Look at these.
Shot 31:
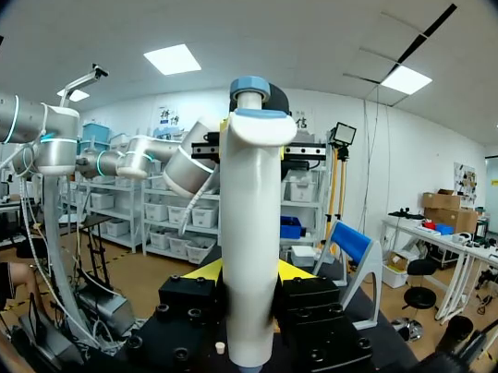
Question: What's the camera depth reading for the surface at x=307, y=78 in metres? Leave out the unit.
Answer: 2.32

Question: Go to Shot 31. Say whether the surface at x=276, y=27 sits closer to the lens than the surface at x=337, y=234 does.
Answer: no

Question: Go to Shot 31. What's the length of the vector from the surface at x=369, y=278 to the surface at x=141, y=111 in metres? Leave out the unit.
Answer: 4.49

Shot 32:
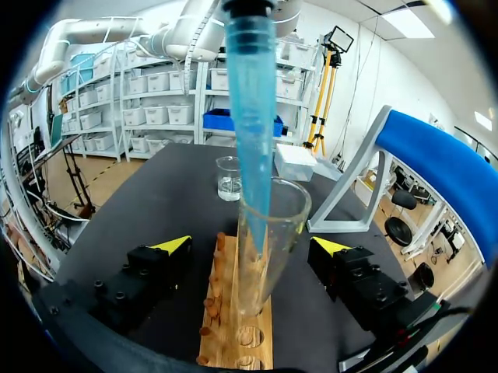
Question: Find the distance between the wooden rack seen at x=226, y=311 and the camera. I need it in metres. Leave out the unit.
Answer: 0.15

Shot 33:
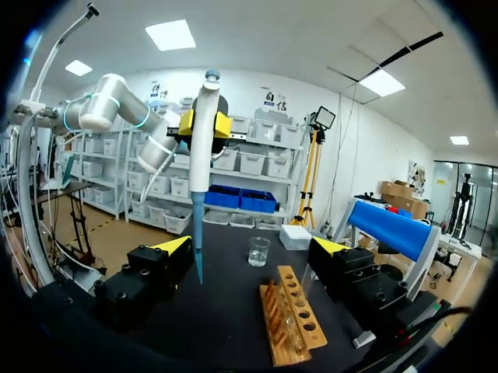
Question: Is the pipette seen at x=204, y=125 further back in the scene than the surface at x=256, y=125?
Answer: no

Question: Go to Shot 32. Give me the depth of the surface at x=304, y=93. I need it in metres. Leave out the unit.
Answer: 1.75

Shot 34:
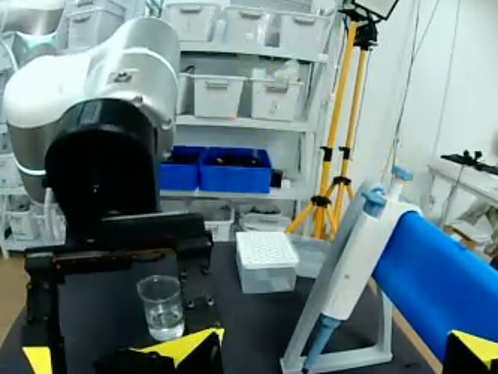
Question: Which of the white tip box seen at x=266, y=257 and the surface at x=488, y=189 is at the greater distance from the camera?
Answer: surface at x=488, y=189

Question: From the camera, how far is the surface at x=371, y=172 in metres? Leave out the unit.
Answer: 2.48

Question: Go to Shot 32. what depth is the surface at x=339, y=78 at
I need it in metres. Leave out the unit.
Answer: 1.75

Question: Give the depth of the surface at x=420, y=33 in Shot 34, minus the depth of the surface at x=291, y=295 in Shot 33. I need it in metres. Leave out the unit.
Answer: 1.88

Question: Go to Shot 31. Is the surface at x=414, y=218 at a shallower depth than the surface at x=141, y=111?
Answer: yes

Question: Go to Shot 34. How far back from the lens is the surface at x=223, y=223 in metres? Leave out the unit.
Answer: 1.89

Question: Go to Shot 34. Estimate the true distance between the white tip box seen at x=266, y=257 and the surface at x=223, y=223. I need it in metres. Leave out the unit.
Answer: 1.34

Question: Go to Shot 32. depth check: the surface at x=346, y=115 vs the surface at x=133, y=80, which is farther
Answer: surface at x=346, y=115

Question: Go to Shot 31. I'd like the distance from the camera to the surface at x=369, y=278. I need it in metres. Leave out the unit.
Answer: 1.99

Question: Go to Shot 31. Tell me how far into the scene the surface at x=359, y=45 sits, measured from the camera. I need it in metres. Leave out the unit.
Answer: 1.38

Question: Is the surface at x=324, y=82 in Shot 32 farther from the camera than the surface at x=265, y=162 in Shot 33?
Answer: no

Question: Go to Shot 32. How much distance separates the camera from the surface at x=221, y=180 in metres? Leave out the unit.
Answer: 0.34

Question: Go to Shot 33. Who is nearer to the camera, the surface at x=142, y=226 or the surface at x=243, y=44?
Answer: surface at x=243, y=44

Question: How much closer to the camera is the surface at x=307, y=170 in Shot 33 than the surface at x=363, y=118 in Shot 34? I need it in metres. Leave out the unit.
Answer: 0.51

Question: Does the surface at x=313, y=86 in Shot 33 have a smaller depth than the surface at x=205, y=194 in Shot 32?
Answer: no

